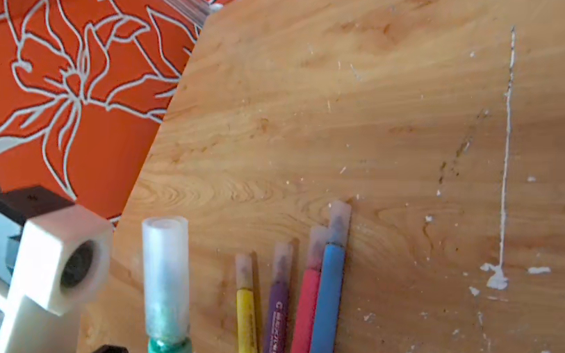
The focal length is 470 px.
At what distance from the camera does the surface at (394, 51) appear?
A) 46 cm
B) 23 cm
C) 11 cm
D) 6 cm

A) 46 cm

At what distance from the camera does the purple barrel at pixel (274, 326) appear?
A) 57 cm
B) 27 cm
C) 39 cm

C) 39 cm

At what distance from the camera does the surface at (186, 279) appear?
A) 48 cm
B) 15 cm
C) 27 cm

B) 15 cm

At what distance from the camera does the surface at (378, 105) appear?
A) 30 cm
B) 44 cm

B) 44 cm

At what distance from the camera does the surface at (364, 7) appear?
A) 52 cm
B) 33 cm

A) 52 cm

